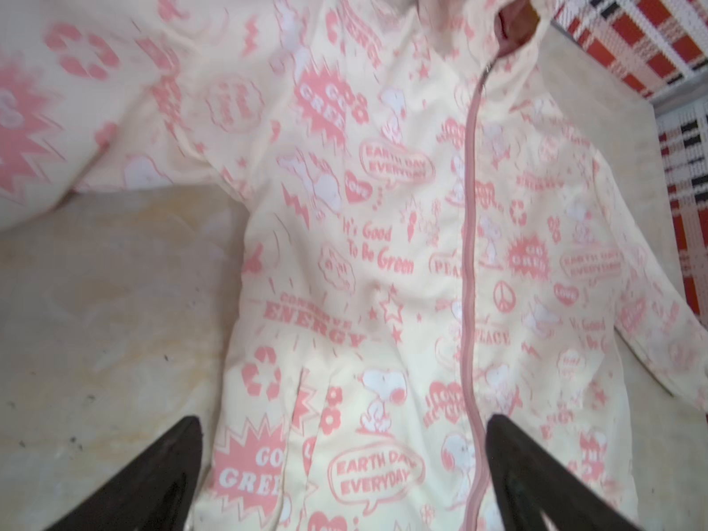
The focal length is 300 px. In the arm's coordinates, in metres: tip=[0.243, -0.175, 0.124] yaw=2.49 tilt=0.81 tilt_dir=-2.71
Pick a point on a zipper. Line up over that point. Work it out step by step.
Zipper: at (467, 314)
Spot straight below the gripper: (267, 383)
Offset right in the picture ≈ 0.182 m
Offset up in the picture ≈ 0.045 m
Picture right, in the arm's axes = (cos(yaw), sin(yaw)) = (cos(2.49), sin(2.49)) = (-0.795, 0.606)
Picture up, in the arm's axes = (-sin(yaw), cos(yaw)) = (-0.606, -0.795)
Move = offset right · picture right + offset up · picture up = 0.182 · (-0.795, 0.606) + 0.045 · (-0.606, -0.795) = (-0.172, 0.075) m
New position = tip + move = (0.243, -0.175) + (-0.172, 0.075) = (0.071, -0.100) m
Length of the move = √((-0.172)² + 0.075²) = 0.188 m
Lined up before the move (within 0.02 m)? 0.188 ≥ 0.02, so no
